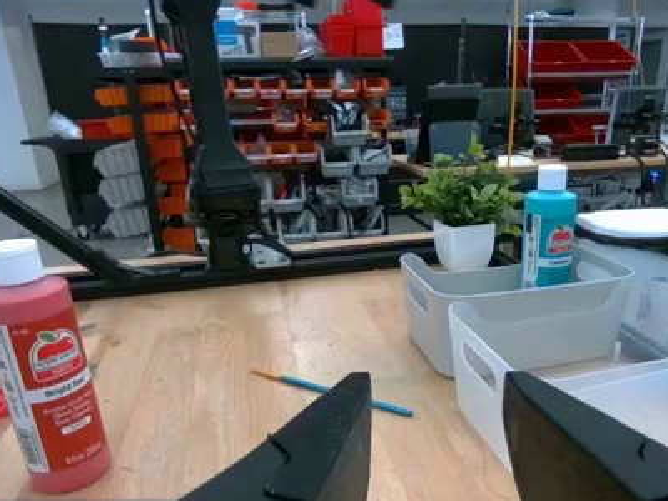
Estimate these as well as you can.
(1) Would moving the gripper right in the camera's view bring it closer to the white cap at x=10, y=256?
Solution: No.
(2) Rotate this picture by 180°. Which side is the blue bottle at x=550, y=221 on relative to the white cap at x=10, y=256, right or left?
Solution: Left.
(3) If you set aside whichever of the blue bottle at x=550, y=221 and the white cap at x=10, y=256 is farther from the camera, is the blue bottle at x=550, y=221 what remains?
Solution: No.
